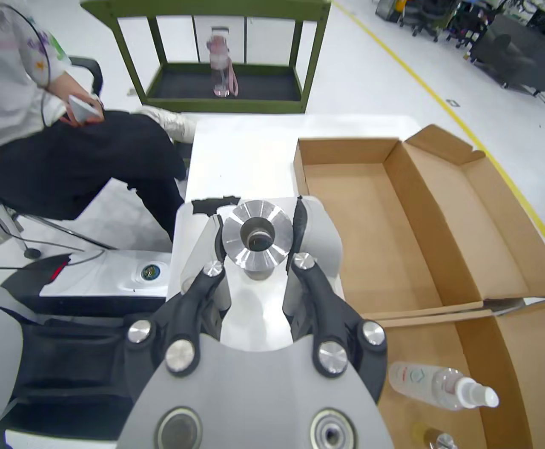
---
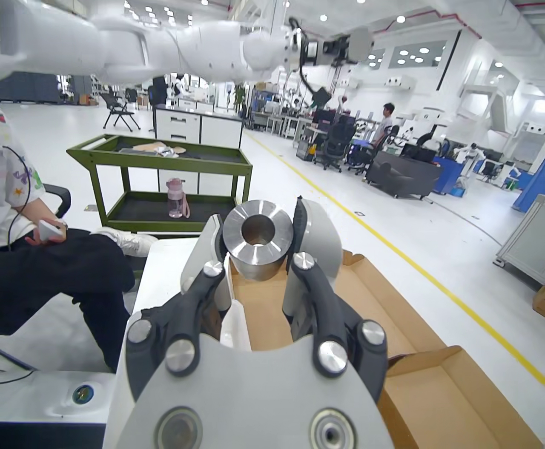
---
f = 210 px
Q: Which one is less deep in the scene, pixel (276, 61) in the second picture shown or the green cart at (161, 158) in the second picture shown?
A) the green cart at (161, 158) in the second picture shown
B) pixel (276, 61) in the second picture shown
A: B
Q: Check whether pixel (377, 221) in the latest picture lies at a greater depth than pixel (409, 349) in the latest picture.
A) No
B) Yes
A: B
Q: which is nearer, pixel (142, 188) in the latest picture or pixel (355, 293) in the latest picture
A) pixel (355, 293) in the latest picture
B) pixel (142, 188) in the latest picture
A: A
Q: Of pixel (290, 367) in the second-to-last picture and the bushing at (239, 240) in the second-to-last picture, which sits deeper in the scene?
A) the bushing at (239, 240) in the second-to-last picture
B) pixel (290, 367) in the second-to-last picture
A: A
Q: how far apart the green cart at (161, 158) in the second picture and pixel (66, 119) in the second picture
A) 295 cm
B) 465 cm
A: B
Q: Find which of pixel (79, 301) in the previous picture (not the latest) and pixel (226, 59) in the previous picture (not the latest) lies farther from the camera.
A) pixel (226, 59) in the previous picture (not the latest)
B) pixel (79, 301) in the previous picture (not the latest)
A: A
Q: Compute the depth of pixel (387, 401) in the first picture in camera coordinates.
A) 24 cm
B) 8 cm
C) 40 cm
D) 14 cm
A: A
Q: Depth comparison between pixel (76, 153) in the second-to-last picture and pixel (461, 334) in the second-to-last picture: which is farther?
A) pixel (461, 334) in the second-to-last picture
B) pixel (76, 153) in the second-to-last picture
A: B
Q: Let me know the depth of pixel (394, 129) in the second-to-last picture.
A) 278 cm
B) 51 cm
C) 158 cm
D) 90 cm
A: B
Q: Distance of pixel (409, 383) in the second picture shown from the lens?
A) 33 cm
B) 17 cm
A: A
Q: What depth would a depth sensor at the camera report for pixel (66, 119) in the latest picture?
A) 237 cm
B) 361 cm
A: B
